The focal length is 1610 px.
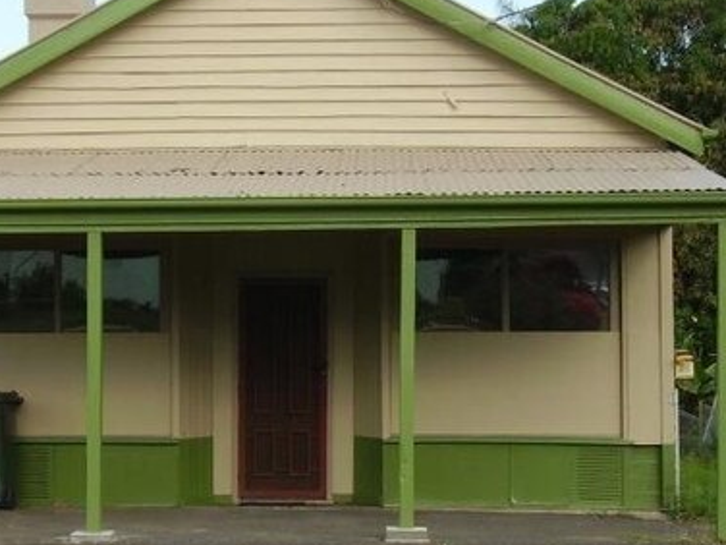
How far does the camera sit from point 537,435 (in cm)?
1521

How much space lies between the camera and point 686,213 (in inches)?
504

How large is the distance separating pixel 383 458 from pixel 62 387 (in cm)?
314

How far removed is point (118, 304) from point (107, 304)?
0.12 metres

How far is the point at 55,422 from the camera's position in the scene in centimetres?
1535

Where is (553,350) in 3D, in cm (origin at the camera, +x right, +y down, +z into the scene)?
(179, 74, 1526)

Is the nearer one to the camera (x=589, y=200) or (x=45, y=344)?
(x=589, y=200)

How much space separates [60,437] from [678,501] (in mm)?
5837

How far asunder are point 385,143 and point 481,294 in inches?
67.2

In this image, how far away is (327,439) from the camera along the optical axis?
51.1 ft

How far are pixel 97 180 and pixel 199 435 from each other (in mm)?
3001

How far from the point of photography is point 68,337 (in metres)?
15.4

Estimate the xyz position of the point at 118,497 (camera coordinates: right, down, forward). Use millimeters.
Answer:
(-2333, 2149, 15357)

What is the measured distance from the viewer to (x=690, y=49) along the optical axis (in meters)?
38.3

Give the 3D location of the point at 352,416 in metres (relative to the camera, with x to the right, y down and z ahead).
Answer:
(-0.10, 1.38, 15.54)

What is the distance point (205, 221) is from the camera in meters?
13.0

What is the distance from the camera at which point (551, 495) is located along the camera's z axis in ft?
49.8

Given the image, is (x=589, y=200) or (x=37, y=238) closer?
(x=589, y=200)

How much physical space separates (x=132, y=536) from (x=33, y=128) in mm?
4319

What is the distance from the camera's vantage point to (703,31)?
38.4 metres

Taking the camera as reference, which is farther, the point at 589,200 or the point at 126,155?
the point at 126,155
